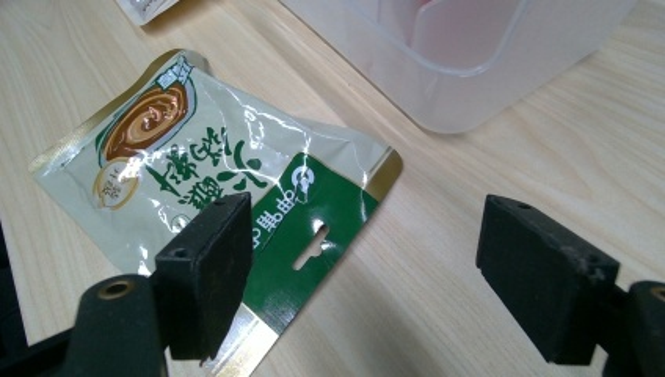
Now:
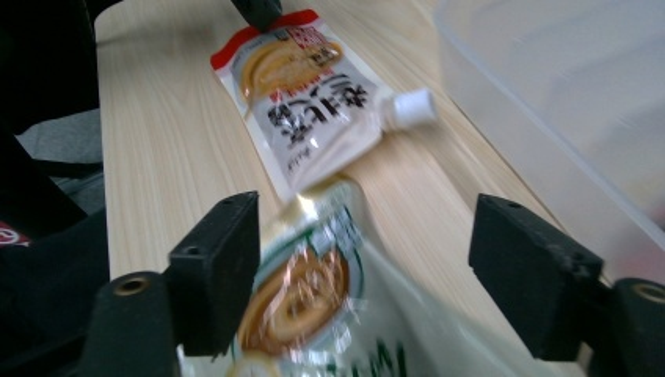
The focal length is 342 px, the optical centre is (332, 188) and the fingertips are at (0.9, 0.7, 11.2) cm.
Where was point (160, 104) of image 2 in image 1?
[26, 32]
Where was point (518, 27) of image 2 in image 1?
out of view
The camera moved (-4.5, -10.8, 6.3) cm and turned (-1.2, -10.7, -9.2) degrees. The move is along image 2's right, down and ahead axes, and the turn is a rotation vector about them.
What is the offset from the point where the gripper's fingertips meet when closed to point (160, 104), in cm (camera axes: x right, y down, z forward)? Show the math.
In image 1: (26, 32)
Lens distortion: small
With the camera's turn undone = (26, 32) rotated by (1.2, 10.7, 9.2) degrees = (148, 6)
Disparity in y = 6 − 104 = -98 px
Pixels from centre = 6 − 188 = -182 px
Depth = (focal length × move down − pixels from centre × move ahead) ÷ disparity = (342 × (-10.8) − (-182) × 6.3) ÷ (-98) = (-3693.6 − (-1146.6)) ÷ (-98) = -2547 ÷ (-98) = 26.0 cm
Right of the camera = (x − centre x) × depth ÷ focal length = (160 − 332) × 26.0 ÷ 342 = -13.1 cm
Down from the camera = (y − centre y) × depth ÷ focal length = (104 − 188) × 26.0 ÷ 342 = -6.4 cm
Offset = (right, down, depth) − fingertips = (-13.1, -6.4, 26.0) − (0.9, 0.7, 11.2) = (-14.0, -7.1, 14.8) cm
Between the fingers? no
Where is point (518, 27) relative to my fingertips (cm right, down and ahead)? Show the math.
In image 1: out of view, so can't triangulate
Estimated depth ≈ 16.4 cm
Right of the camera = (x − centre x) × depth ÷ focal length = (518 − 332) × 16.4 ÷ 342 = 8.9 cm
Down from the camera = (y − centre y) × depth ÷ focal length = (27 − 188) × 16.4 ÷ 342 = -7.7 cm
Offset = (right, down, depth) − fingertips = (8.9, -7.7, 16.4) − (0.9, 0.7, 11.2) = (8.0, -8.4, 5.2) cm
Between the fingers? no
